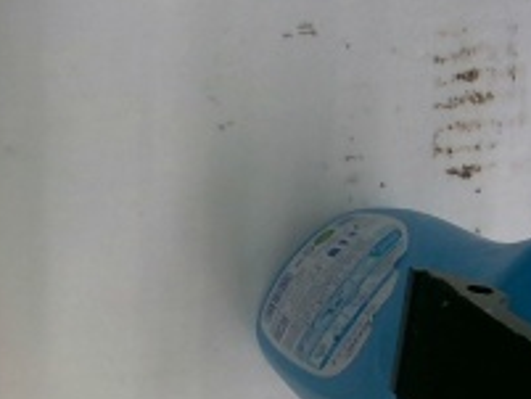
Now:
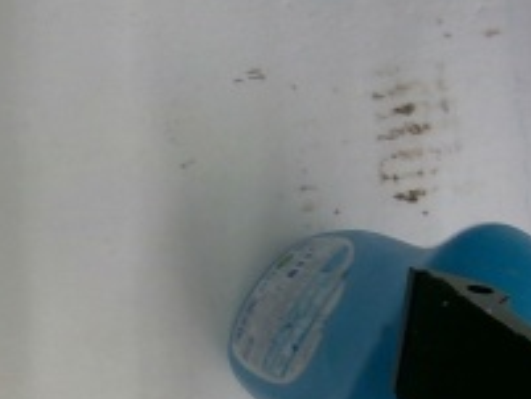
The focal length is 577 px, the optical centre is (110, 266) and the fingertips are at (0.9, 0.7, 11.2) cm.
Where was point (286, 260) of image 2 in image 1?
[326, 235]
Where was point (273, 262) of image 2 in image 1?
[310, 236]
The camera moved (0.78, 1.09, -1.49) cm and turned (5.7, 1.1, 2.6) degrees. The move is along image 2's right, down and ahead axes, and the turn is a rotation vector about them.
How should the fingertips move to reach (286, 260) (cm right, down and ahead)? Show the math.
Match in image 1: (326, 235)
Lens distortion: small
With the camera's turn undone = (326, 235) rotated by (-5.7, -1.1, -2.6) degrees = (313, 283)
Shift in x = 313 − 286 = 27 px
Pixels from centre = 313 − 110 = 203 px
Depth = (focal length × move right − pixels from centre × move ahead) ÷ shift = (577 × 0.78 − 203 × (-1.49)) ÷ 27 = (450.06 − (-302.47)) ÷ 27 = 752.53 ÷ 27 = 27.9 cm
Right of the camera = (x − centre x) × depth ÷ focal length = (286 − 110) × 27.9 ÷ 577 = 8.5 cm
Down from the camera = (y − centre y) × depth ÷ focal length = (260 − 266) × 27.9 ÷ 577 = -0.3 cm
From the fingertips = (right, down, depth) − fingertips = (8.5, -0.3, 27.9) − (0.9, 0.7, 11.2) = (7.6, -1.0, 16.7) cm
Is that point where the fingertips would close? no
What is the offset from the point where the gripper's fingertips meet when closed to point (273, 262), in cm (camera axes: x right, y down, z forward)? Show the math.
Match in image 1: (310, 236)
Lens distortion: small
With the camera's turn undone = (310, 236) rotated by (-5.7, -1.1, -2.6) degrees = (297, 285)
Shift in x = 297 − 273 = 24 px
Pixels from centre = 297 − 110 = 187 px
Depth = (focal length × move right − pixels from centre × move ahead) ÷ shift = (577 × 0.78 − 187 × (-1.49)) ÷ 24 = (450.06 − (-278.63)) ÷ 24 = 728.69 ÷ 24 = 30.4 cm
Right of the camera = (x − centre x) × depth ÷ focal length = (273 − 110) × 30.4 ÷ 577 = 8.6 cm
Down from the camera = (y − centre y) × depth ÷ focal length = (262 − 266) × 30.4 ÷ 577 = -0.2 cm
From the fingertips = (right, down, depth) − fingertips = (8.6, -0.2, 30.4) − (0.9, 0.7, 11.2) = (7.7, -0.9, 19.2) cm
Is that point where the fingertips would close? no
